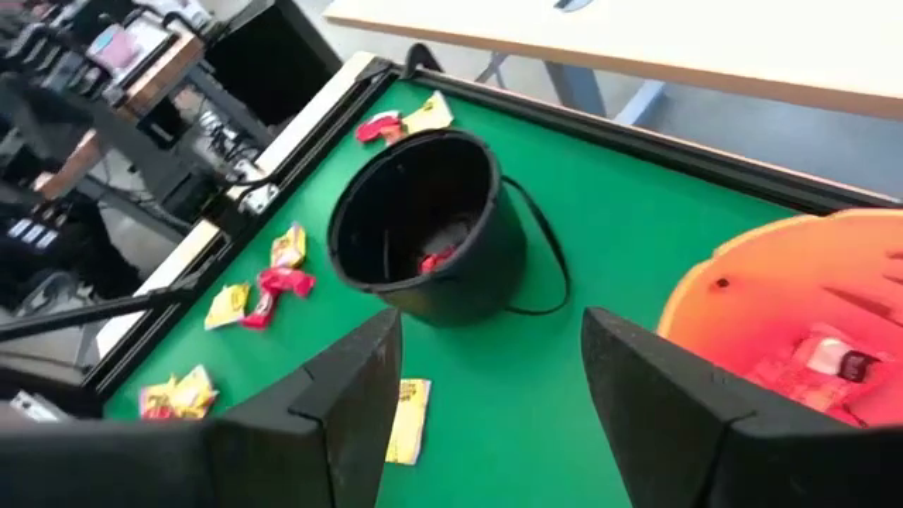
| the black bucket near 425,209 L/R | left |
| the yellow packet near 402,452 offset above or below gripper aim (wrist camera) (mm; count up as positive) | -270 |
| the yellow packet near 402,452 lateral offset (mm; use signs: + is right) | -55 |
| the yellow packet near 402,452 depth value (mm) | 427 |
